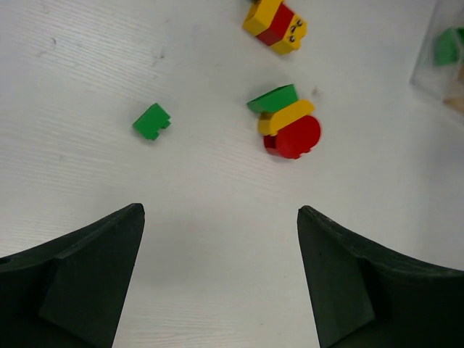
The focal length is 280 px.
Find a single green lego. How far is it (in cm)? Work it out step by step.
Position in the image: (151, 121)
Edges: (140, 135), (165, 110)
Size in the image = sqrt((165 - 140)**2 + (135 - 110)**2) = 35 px
Physical size ~ 3.2 cm
Depth = focal length * physical size / size in the image = 280 * 3.2 / 35 = 25.6 cm
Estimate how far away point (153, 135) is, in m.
0.265
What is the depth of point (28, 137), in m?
0.256
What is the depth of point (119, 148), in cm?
28.5
